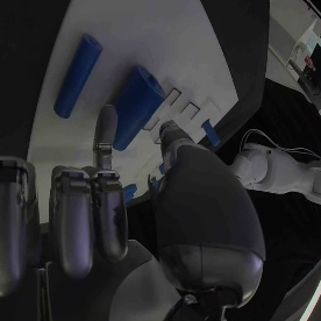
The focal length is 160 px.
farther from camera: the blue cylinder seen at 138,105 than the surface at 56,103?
yep
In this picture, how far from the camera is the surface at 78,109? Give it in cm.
approx. 11.9 centimeters
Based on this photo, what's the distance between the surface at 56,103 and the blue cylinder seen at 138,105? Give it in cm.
approx. 6.3 centimeters
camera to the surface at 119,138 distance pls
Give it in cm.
approx. 13.6 centimeters
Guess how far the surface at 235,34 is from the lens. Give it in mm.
approx. 172 millimeters
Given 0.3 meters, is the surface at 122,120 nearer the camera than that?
yep
